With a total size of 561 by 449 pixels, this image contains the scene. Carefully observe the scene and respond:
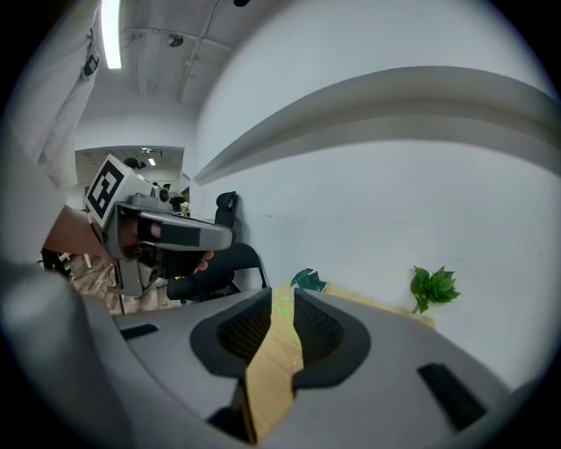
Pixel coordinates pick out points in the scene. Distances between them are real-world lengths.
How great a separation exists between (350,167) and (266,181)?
533 millimetres

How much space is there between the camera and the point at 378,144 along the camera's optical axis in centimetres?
37.0

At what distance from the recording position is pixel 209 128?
131.6cm

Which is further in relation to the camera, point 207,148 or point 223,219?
point 207,148

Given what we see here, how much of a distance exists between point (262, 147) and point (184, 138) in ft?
8.627

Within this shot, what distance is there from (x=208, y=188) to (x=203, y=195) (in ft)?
1.165

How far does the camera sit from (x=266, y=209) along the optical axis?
0.872 m

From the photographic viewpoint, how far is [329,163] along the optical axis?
522 millimetres

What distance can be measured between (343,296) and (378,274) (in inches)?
6.46

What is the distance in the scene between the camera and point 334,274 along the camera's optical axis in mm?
554

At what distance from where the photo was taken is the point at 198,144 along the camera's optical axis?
185.1 centimetres

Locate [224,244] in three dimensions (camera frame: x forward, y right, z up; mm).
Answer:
(141, -64, -23)

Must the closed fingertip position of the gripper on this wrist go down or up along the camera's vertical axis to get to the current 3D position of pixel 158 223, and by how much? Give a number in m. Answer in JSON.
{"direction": "up", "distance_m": 0.054}

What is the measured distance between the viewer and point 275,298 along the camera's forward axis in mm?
483

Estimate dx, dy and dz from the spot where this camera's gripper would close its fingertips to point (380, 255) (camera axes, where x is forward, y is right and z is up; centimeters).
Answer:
(30.3, 36.6, -6.2)

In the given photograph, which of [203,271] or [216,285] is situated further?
[216,285]

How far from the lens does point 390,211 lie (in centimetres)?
37.7

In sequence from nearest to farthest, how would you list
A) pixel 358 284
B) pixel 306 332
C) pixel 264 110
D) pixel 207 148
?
pixel 306 332 → pixel 358 284 → pixel 264 110 → pixel 207 148

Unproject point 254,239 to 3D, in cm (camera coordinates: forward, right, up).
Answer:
(101.6, -21.2, -12.3)

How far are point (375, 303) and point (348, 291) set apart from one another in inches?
4.85

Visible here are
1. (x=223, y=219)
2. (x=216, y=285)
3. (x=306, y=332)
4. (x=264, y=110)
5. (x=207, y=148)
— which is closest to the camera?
(x=306, y=332)

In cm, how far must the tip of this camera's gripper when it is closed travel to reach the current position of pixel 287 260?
68.7

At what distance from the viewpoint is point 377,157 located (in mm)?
382

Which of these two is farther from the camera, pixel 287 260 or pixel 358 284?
pixel 287 260

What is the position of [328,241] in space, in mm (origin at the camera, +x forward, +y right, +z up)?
(565, 205, -77)

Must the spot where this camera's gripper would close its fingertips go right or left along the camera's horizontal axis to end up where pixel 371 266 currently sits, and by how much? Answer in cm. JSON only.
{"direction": "right", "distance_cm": 34.7}

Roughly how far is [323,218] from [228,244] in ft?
1.626
